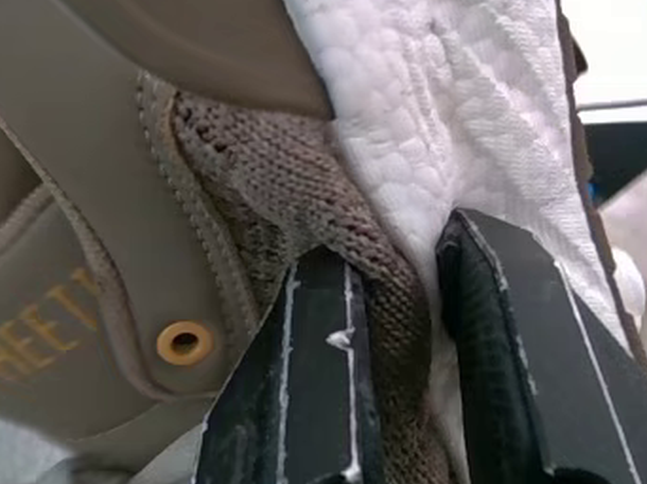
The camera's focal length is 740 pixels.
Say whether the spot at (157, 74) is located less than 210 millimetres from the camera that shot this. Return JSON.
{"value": true}
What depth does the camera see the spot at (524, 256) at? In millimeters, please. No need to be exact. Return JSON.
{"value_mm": 81}
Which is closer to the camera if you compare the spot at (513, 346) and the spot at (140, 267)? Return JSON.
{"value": "spot at (513, 346)"}
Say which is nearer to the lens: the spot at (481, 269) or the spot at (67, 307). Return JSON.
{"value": "spot at (481, 269)"}
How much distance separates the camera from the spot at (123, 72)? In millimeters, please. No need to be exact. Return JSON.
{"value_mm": 86}
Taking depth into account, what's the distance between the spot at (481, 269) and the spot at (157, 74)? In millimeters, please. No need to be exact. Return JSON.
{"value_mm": 43}
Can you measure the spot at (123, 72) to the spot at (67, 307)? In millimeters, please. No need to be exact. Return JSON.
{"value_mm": 44}
